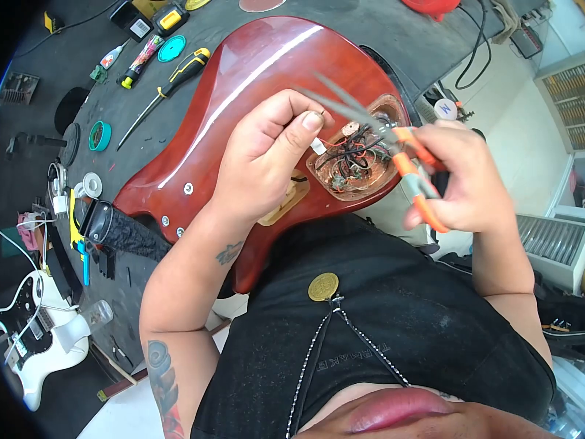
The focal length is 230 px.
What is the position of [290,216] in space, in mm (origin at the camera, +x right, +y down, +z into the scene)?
(-2, -3, 270)

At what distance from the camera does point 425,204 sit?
6.48 inches

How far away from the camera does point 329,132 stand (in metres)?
0.247

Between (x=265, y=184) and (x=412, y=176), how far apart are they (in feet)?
0.392

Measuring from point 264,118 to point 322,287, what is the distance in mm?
214

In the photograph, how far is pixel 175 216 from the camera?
286 millimetres

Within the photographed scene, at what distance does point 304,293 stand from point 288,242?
113 millimetres

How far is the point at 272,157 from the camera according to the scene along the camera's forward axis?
0.556ft

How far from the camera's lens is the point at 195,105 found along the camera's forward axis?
26.1 centimetres

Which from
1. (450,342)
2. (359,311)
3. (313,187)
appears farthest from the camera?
(313,187)

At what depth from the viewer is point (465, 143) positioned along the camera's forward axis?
0.492ft

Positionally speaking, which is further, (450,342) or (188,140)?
(188,140)

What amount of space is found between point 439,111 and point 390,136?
103.5cm

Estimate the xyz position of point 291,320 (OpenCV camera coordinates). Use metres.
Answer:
(-0.003, 0.116, 0.242)

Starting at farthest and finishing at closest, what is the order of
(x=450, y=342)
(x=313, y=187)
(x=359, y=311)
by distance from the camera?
(x=313, y=187) → (x=359, y=311) → (x=450, y=342)

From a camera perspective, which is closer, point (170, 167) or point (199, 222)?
point (199, 222)

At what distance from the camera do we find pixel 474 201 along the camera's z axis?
0.521 ft

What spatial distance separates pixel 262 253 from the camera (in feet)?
0.936

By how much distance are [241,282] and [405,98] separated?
1.163 feet

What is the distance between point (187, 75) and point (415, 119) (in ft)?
1.231

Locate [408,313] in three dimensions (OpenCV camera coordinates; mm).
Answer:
(118, 98, 195)

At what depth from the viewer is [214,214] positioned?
0.660 feet
